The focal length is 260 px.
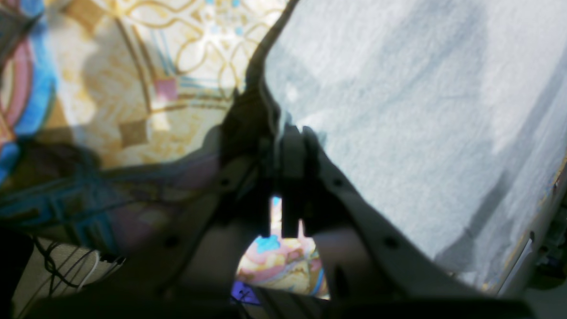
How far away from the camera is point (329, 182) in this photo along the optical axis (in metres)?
0.09

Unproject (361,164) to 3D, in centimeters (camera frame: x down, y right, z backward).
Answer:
(0.3, 5.0, -16.5)

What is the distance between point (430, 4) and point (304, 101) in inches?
3.85

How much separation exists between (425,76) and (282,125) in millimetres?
113

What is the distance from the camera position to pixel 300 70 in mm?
120

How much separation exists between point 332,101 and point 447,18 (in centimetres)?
9.8

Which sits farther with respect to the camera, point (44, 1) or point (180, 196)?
point (180, 196)

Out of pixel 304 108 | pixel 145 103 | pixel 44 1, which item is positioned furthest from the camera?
pixel 304 108

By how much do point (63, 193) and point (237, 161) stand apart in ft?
0.20

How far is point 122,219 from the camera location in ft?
0.34

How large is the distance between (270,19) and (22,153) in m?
0.10

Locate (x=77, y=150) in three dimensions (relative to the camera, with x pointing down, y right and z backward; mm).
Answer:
(-3, -71, -90)

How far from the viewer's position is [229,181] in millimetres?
87

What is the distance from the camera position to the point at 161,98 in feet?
0.33

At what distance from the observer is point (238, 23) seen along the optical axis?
107mm

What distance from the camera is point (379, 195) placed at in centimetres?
18.5

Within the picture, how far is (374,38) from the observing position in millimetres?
136

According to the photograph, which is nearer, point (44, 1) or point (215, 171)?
point (44, 1)

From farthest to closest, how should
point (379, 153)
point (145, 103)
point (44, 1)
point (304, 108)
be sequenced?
point (379, 153) > point (304, 108) > point (145, 103) > point (44, 1)

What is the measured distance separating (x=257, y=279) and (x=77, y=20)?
0.492ft

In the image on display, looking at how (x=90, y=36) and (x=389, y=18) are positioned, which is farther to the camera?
(x=389, y=18)

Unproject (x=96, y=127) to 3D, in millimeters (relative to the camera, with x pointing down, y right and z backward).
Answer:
(-11, -65, -91)

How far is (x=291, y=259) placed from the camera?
169mm
